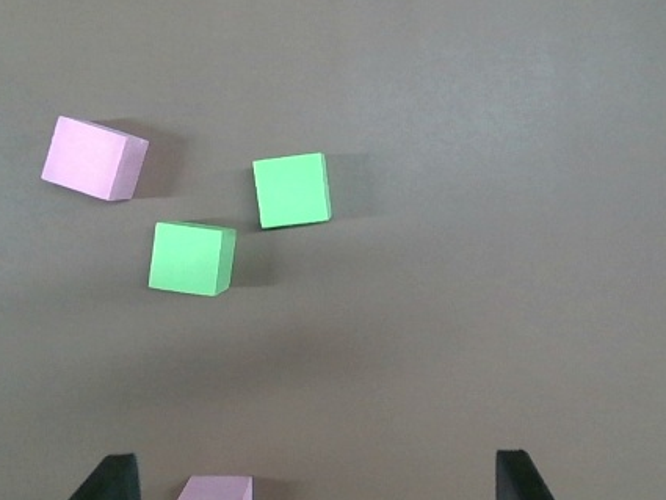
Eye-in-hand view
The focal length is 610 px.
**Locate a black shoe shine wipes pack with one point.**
No black shoe shine wipes pack in this image

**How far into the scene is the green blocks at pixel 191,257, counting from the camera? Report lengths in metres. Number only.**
0.542

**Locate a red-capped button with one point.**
Not in this picture

